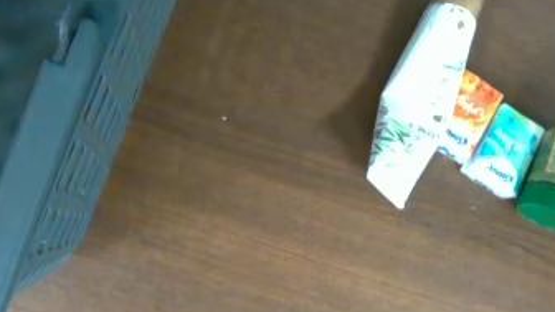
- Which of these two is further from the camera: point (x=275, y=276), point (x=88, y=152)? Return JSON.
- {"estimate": "point (x=275, y=276)"}
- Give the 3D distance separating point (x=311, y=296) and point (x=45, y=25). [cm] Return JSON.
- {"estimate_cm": 31.0}
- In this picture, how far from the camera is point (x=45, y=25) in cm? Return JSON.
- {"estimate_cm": 45.3}
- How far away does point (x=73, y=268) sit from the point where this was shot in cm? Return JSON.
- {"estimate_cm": 44.8}
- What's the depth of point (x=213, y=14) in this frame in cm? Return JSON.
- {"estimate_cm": 49.5}
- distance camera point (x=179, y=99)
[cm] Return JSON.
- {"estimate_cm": 47.9}
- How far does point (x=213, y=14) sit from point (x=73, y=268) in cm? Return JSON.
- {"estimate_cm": 24.7}
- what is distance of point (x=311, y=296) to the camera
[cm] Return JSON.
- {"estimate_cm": 46.3}
